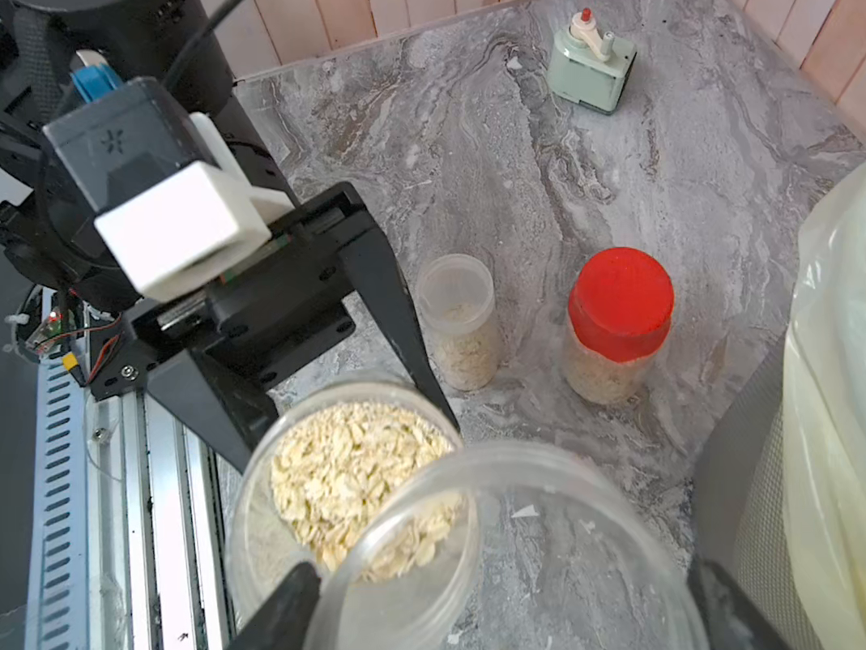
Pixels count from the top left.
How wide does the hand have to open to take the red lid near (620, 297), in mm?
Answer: 66 mm
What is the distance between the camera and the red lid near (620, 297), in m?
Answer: 0.362 m
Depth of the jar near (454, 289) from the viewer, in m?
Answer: 0.383 m
